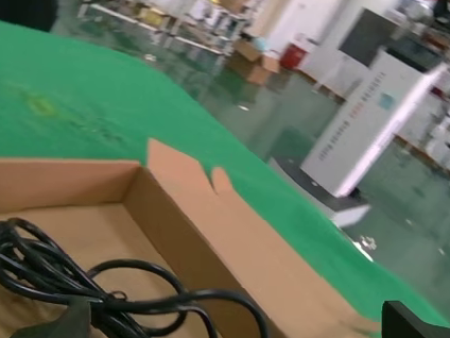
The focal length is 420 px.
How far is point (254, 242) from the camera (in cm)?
52.3
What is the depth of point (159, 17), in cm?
470.7
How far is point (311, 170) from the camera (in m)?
2.498
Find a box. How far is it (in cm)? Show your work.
Location: (248, 61)
Edges: (234, 52), (270, 75)
Size in pixels = √((270 - 234)² + (75 - 52)²) = 43 px
Real size ≈ 57.7 cm
Distance from the camera = focal length × real size / size in pixels = 420 × 57.7 / 43 = 563.6 cm
